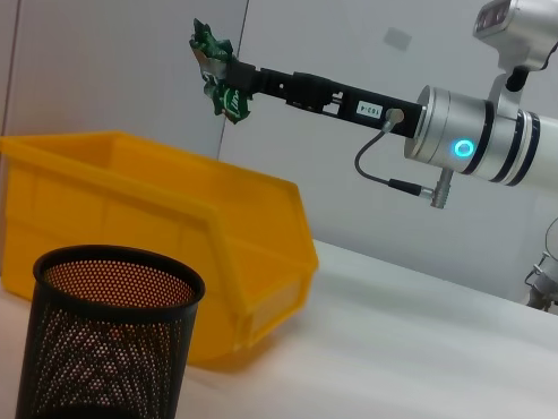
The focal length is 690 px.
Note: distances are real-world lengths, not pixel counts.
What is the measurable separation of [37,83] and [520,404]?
458 millimetres

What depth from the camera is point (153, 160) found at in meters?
0.62

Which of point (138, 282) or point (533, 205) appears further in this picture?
point (533, 205)

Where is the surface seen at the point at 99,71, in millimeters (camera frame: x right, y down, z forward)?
(-163, -125, 629)

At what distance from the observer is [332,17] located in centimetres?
84.9

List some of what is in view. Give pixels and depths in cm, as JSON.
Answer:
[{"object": "yellow trash can", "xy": [162, 220], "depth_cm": 46.9}]

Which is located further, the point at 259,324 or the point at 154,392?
the point at 259,324

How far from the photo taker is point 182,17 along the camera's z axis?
0.74 m

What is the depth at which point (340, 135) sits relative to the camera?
0.87 metres

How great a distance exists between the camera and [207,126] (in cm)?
87.4

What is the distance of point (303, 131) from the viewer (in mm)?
886

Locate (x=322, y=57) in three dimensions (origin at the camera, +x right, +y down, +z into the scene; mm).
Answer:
(54, -192, 862)

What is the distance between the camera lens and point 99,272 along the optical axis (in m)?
0.38

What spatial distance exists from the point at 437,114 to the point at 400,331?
0.21 meters

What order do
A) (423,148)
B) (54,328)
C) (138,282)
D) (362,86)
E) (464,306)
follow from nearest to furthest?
(54,328)
(138,282)
(423,148)
(464,306)
(362,86)

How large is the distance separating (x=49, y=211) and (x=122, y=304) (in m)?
0.15

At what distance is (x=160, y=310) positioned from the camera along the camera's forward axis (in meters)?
0.32

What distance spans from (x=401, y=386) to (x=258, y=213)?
0.18m
